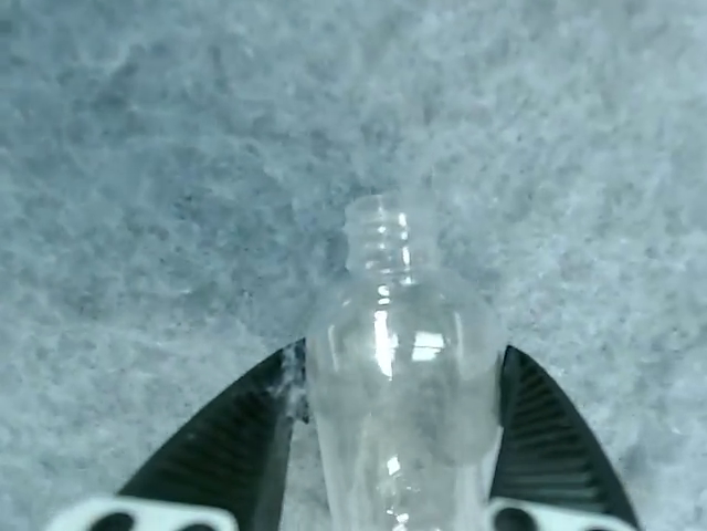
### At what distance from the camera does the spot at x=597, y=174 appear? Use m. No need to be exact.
approx. 0.11 m

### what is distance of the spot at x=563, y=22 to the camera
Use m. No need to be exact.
approx. 0.10 m

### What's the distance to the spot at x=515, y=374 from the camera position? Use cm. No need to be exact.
approx. 11 cm

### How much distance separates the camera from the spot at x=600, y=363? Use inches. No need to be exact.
approx. 5 in

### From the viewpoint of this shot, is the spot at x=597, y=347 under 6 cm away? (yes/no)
no

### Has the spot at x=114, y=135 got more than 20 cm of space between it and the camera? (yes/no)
no

